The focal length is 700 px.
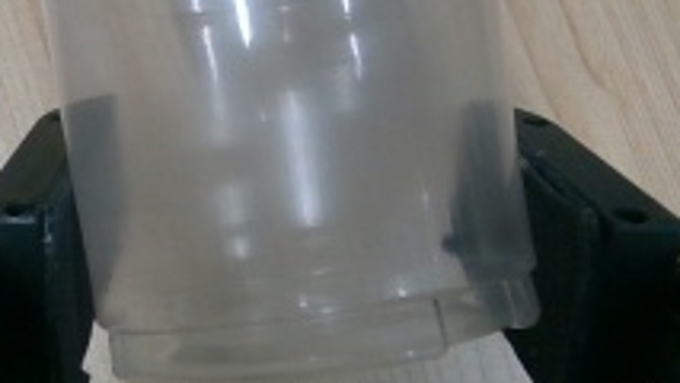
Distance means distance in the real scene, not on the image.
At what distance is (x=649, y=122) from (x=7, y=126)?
0.170m

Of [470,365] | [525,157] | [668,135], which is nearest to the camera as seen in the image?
[525,157]

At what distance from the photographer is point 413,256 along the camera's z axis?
0.075 metres

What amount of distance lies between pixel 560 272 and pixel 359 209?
0.083ft

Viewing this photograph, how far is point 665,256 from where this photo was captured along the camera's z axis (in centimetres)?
7.8

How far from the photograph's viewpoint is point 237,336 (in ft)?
0.237

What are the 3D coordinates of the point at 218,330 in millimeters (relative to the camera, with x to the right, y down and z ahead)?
(-13, 14, 72)

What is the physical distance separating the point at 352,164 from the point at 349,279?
1.2 cm

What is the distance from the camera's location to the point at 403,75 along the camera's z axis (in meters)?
0.074

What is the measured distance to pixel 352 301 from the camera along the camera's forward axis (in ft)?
0.241

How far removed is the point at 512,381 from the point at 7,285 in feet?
0.487

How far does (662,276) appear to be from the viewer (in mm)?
79

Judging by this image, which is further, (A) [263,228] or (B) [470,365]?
(B) [470,365]

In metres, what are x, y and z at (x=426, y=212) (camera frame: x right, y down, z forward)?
(0.009, 0.002, 0.075)

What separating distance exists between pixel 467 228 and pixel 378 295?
0.041 feet

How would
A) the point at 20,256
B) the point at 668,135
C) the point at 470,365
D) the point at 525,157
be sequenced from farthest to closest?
the point at 668,135 > the point at 470,365 > the point at 525,157 > the point at 20,256

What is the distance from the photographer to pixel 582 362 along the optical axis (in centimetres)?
8.3

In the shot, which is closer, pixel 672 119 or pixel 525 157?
pixel 525 157

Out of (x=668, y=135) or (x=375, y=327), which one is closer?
(x=375, y=327)

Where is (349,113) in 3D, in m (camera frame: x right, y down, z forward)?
(0.001, -0.008, 0.072)

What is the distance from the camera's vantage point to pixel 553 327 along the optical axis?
8.5 cm

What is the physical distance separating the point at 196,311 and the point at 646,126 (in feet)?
0.553

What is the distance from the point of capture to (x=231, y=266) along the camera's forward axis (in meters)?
0.071
